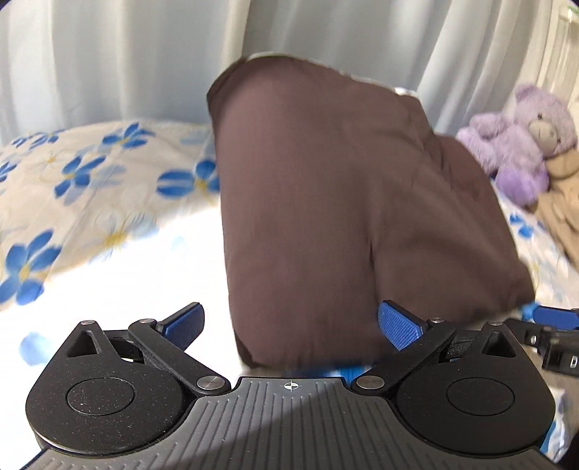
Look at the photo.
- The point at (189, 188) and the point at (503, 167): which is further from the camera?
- The point at (503, 167).
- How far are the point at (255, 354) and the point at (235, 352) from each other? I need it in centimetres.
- About 4.3 cm.
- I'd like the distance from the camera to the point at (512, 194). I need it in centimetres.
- About 41.4 cm.
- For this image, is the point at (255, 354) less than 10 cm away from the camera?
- No.
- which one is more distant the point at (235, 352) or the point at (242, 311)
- The point at (235, 352).
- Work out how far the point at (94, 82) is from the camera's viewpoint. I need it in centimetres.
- About 37.8 cm.
